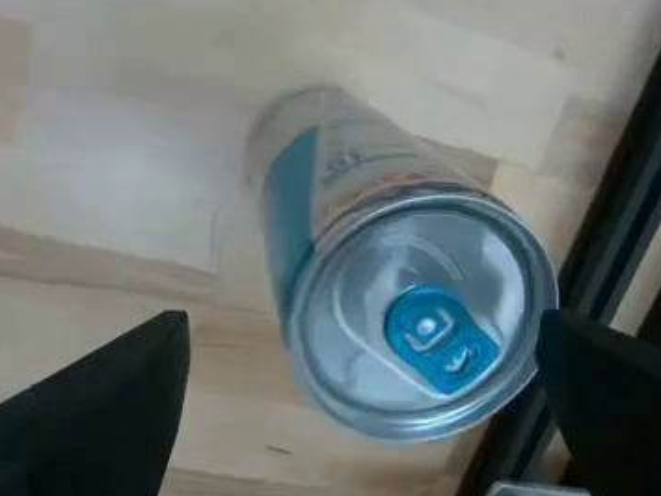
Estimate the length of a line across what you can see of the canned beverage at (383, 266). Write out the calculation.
True size ≈ 4.9 cm
Opposite edges: (300, 381), (454, 171)
Apparent size = √((454 - 300)² + (381 - 171)²) = 260 px
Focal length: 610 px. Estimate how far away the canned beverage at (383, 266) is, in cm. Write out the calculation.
Distance = focal length · true size / apparent size = 610 · 4.9 / 260 = 11.5 cm
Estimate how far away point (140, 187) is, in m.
0.230
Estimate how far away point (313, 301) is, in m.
0.109
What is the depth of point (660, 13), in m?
0.233
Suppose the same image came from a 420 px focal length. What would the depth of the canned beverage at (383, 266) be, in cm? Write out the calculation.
Distance = focal length · true size / apparent size = 420 · 4.9 / 260 = 7.9 cm
